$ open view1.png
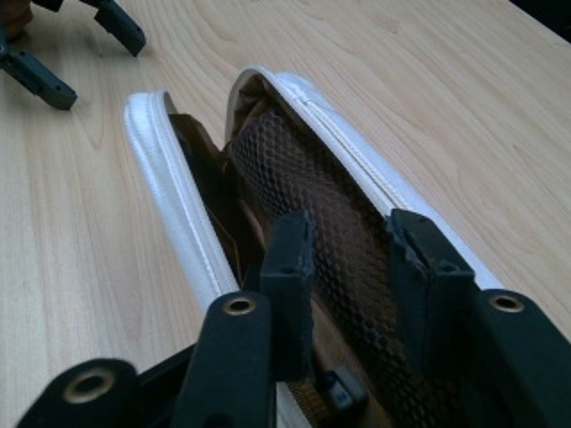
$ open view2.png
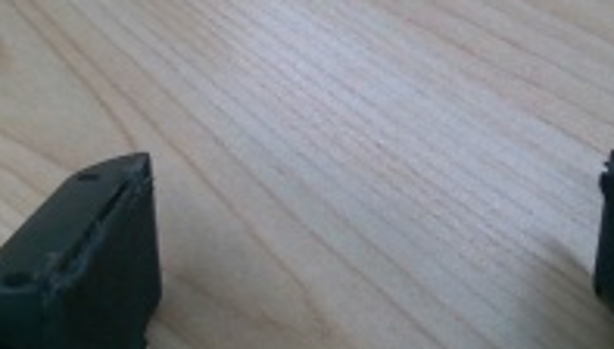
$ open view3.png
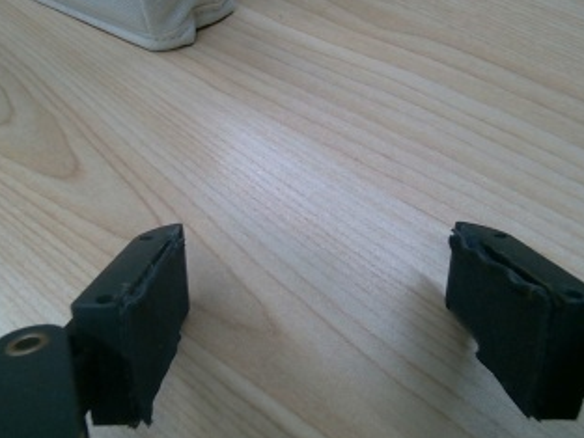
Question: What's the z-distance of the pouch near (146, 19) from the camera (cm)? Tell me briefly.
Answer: The pouch near (146, 19) sits 14.5 centimetres from the camera.

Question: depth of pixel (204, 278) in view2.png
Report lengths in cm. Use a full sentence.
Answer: The image puts pixel (204, 278) in view2.png at a depth of 10.7 centimetres.

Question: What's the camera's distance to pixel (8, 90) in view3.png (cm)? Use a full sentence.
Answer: The distance between the camera and pixel (8, 90) in view3.png comes out to 14.3 centimetres.

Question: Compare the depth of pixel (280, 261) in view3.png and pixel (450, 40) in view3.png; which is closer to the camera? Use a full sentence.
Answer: Comparing pixel (280, 261) in view3.png and pixel (450, 40) in view3.png, the smaller distance from the camera belongs to pixel (280, 261) in view3.png.

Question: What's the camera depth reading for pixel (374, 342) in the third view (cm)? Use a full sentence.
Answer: From the lens, pixel (374, 342) in the third view is about 10.1 centimetres away.

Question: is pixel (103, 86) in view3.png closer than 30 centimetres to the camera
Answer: yes

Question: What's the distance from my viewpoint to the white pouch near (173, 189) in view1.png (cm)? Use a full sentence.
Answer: The image puts the white pouch near (173, 189) in view1.png at a depth of 11.5 centimetres.

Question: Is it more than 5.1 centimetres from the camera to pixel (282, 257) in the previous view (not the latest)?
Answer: yes

